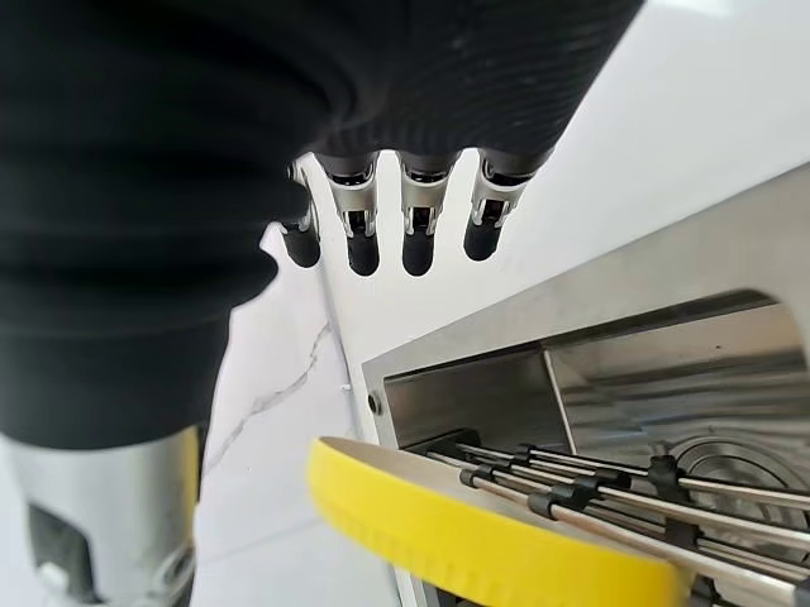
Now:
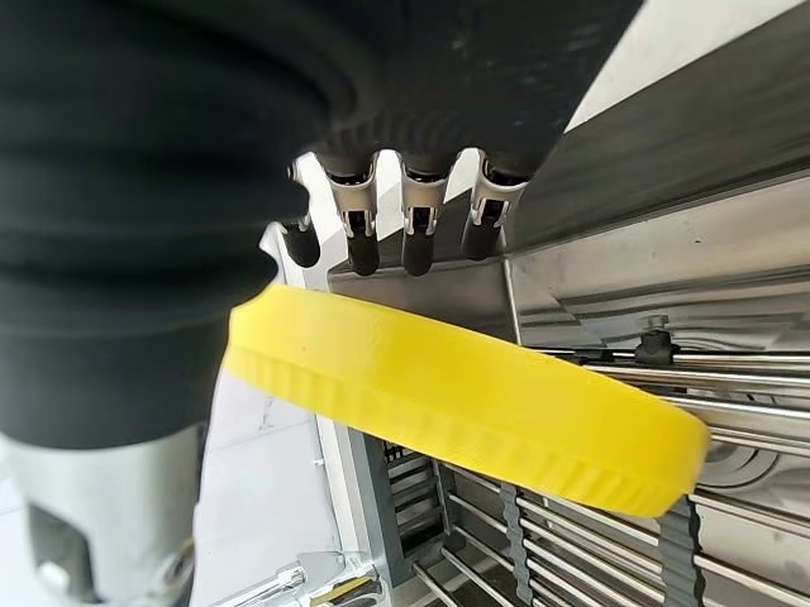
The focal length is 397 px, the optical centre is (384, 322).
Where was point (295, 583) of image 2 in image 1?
out of view
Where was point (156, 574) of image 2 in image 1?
on the gripper
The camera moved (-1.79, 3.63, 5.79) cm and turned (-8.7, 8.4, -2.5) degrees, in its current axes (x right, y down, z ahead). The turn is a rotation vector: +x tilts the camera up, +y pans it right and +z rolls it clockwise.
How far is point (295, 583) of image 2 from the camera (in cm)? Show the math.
Match in image 1: out of view, so can't triangulate
Estimated depth: about 47.7 cm
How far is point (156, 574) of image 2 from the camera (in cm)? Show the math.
Match in image 1: it moves with the camera, so can't triangulate
Estimated depth: about 6.3 cm
